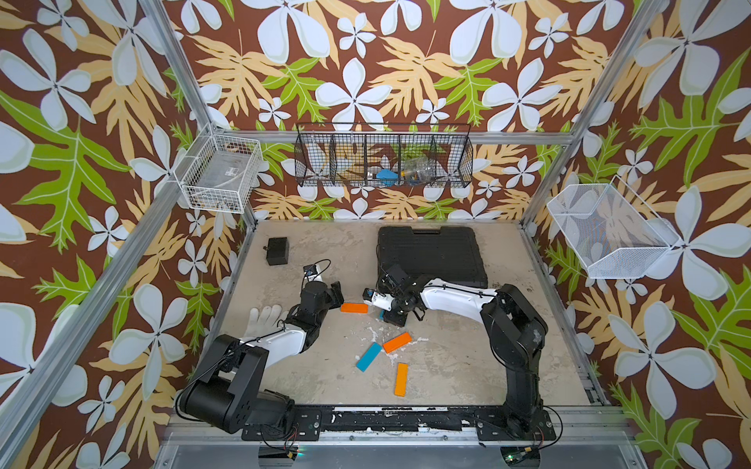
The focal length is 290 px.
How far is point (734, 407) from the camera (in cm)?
52.6
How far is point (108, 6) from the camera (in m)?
0.598
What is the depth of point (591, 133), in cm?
90.8
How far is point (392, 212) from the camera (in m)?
1.240
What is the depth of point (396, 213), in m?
1.249
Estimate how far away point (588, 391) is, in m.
0.832
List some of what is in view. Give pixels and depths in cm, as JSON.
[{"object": "teal block", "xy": [367, 358], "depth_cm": 86.8}, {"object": "white mesh basket", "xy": [611, 233], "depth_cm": 81.5}, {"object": "white cloth glove", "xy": [268, 318], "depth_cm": 94.6}, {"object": "small black box", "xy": [277, 247], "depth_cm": 109.6}, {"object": "black plastic tool case", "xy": [455, 251], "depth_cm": 103.7}, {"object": "black base rail", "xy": [306, 425], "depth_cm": 75.6}]
